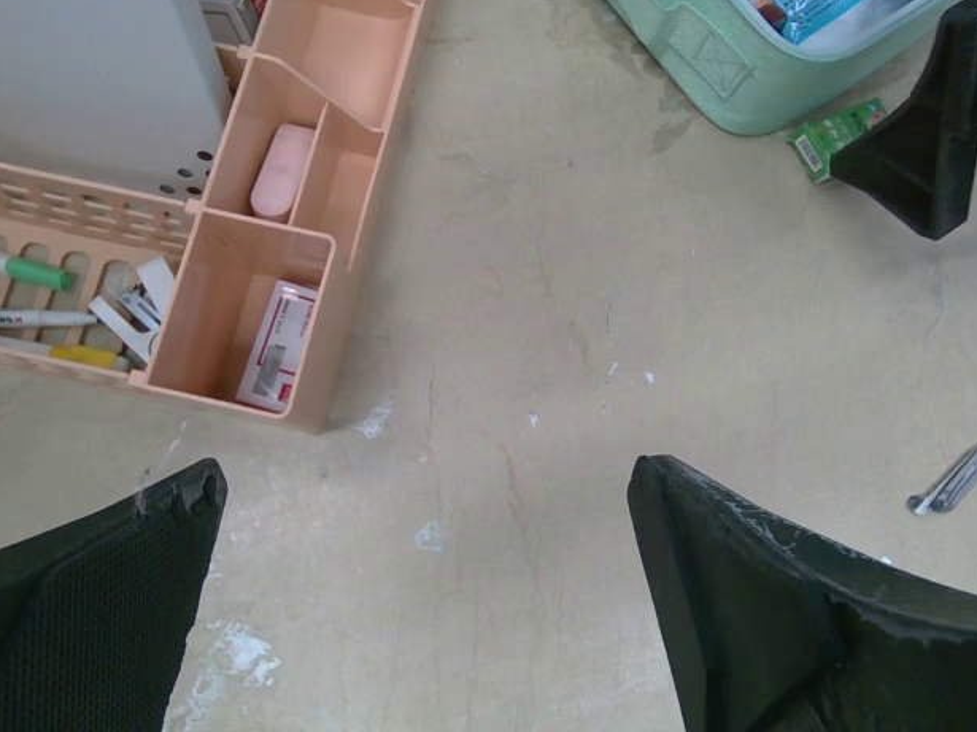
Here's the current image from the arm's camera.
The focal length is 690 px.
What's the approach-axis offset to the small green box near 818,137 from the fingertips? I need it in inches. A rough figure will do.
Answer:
11
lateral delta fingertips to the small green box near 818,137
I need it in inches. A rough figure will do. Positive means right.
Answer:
8
